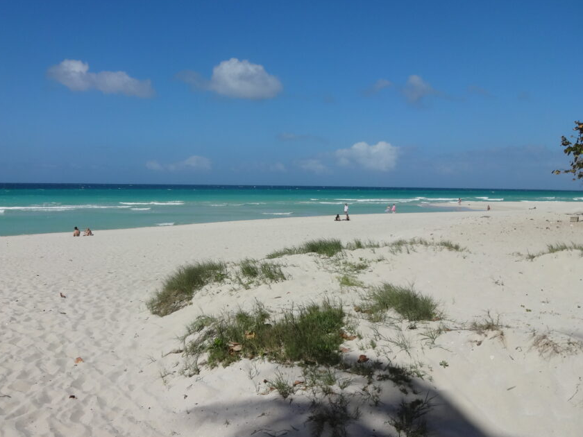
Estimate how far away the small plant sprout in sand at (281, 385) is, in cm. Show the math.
Endpoints: (268, 378), (291, 396)
Actual span ≈ 28.2 cm
Apparent span = √((291 - 268)² + (396 - 378)²) = 29 px
Focal length ≈ 420 px
Distance = focal length × actual span / apparent span = 420 × 28.2 / 29 = 408.4 cm
